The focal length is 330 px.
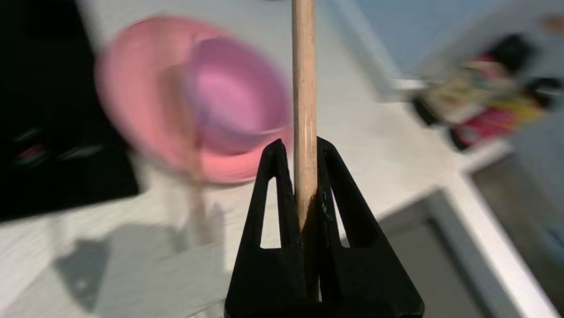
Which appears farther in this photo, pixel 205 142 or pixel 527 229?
pixel 527 229

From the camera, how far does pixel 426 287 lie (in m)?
0.626

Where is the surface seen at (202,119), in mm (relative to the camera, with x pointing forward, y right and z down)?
(306, -76, -37)

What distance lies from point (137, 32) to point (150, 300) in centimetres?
24.3

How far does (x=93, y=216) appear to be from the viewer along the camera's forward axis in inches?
9.46

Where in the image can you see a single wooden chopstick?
(303, 77)

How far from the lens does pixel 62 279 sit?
0.698 feet

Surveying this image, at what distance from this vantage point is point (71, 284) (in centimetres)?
21.4

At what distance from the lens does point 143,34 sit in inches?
12.44

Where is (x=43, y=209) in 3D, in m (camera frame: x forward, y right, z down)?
(0.220, -0.166, 0.035)

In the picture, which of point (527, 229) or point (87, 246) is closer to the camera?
point (87, 246)

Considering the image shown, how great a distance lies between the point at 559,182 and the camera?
0.811m

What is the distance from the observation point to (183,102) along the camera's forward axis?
12.74 inches

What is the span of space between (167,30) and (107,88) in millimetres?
106

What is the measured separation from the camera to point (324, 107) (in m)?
0.468

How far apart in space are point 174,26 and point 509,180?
0.872 metres

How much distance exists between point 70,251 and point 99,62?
171 mm

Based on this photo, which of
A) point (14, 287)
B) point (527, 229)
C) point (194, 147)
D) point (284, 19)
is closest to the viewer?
point (14, 287)
